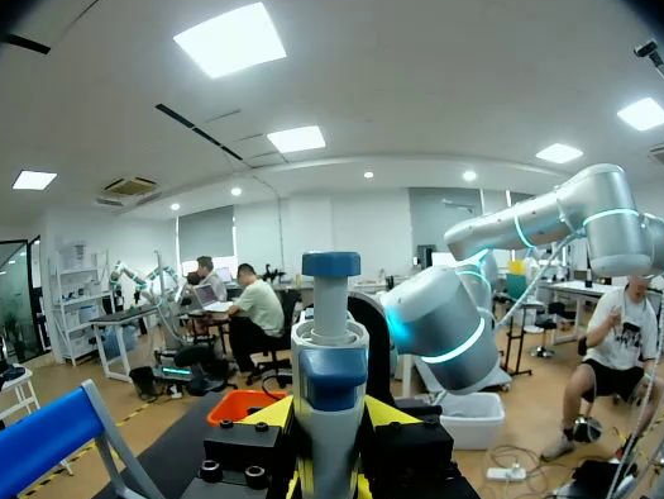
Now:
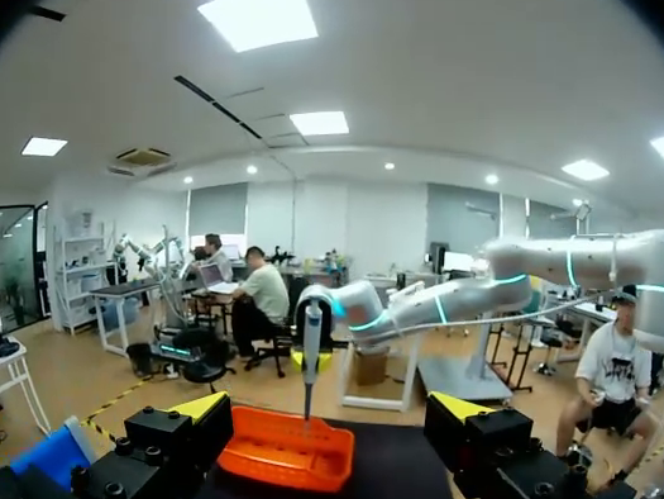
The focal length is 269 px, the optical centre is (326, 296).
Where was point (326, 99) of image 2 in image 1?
[301, 115]
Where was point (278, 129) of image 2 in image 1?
[258, 149]
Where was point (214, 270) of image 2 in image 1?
[208, 290]
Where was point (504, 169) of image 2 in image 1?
[480, 164]
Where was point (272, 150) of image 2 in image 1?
[254, 170]
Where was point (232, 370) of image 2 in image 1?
[233, 385]
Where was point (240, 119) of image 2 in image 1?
[221, 142]
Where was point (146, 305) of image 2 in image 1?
[144, 334]
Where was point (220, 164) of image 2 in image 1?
[205, 188]
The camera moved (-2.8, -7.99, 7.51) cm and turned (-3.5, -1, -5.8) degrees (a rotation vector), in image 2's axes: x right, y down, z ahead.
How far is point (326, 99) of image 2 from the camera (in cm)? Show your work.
Match in image 1: (301, 115)
Lens distortion: too large to triangulate
Depth by eye ≈ 207.9 cm
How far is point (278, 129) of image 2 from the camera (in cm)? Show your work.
Match in image 1: (258, 149)
Lens distortion: too large to triangulate
Depth by eye ≈ 283.6 cm
